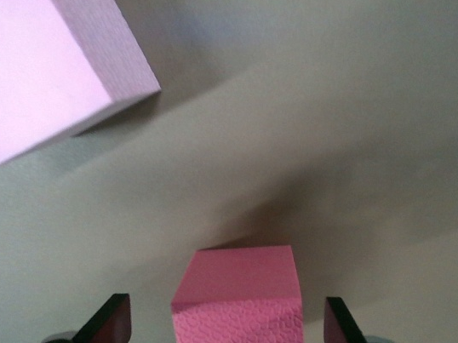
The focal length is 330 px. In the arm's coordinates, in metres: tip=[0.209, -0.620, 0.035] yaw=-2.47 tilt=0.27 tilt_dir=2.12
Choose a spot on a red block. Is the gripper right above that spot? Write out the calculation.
Red block: at (238, 316)
Spot straight below the gripper: (227, 313)
Gap right in the image ≈ 0.007 m
Gap up in the image ≈ 0.018 m
Image right, in the arm's axes = (cos(yaw), sin(yaw)) = (cos(-2.47), sin(-2.47)) = (-0.783, -0.622)
Image up, in the arm's axes = (-sin(yaw), cos(yaw)) = (0.622, -0.783)
Move = gap right * image right + gap up * image up = 0.007 * (-0.783, -0.622) + 0.018 * (0.622, -0.783) = (0.006, -0.018) m
New position = tip + move = (0.209, -0.620) + (0.006, -0.018) = (0.215, -0.638) m
Distance to move = sqrt(0.006^2 + (-0.018)^2) = 0.019 m
Lined up (within 0.02 m)? 0.019 < 0.02, so yes
